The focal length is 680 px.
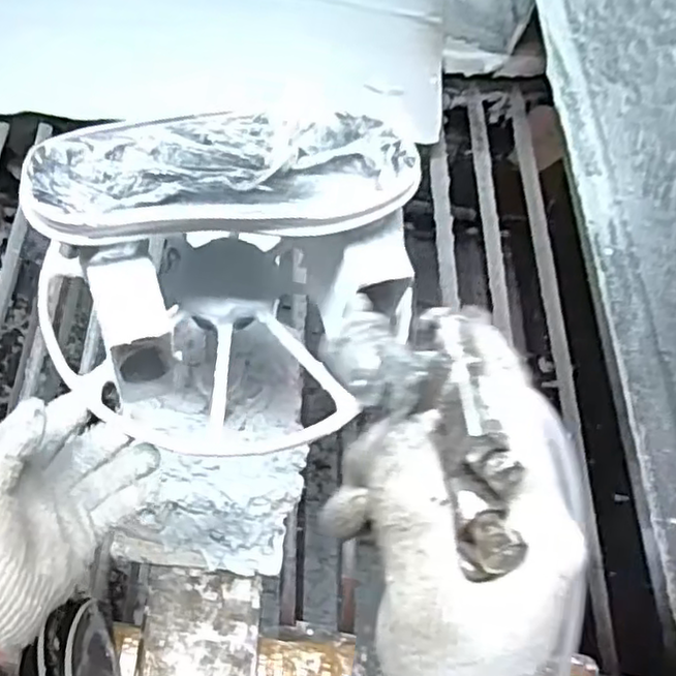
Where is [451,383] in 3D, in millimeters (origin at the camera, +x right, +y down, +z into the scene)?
(36, 19, 255)

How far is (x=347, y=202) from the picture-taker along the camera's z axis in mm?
436

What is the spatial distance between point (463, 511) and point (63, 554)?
0.265 metres

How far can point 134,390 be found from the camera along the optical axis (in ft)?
1.488

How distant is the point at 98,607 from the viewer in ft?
1.827

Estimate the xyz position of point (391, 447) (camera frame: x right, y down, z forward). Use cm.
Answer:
(1.6, 4.0, 24.2)

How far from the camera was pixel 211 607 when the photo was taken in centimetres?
59.7

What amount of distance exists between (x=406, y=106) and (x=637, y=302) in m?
0.463

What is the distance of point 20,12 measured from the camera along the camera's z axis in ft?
3.521

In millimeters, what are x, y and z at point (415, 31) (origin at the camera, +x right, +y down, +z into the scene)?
(90, -434, 1120)

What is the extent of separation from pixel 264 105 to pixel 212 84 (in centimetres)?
9.5

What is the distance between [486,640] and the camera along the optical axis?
23.2 centimetres

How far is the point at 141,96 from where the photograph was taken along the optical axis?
41.90 inches

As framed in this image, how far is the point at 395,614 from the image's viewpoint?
237mm

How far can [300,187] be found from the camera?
1.414 ft
